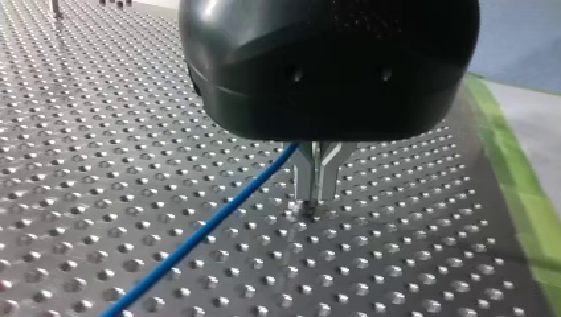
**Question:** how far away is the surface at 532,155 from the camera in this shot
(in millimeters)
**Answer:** approximately 409 millimeters

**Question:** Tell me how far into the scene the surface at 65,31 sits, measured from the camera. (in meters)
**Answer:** approximately 0.501 meters

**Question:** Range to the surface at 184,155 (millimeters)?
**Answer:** approximately 306 millimeters

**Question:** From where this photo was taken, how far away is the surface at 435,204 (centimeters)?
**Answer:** approximately 30.5 centimeters

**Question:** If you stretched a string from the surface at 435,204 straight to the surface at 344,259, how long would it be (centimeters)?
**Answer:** approximately 10.7 centimeters

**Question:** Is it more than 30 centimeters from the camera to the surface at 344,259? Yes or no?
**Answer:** no

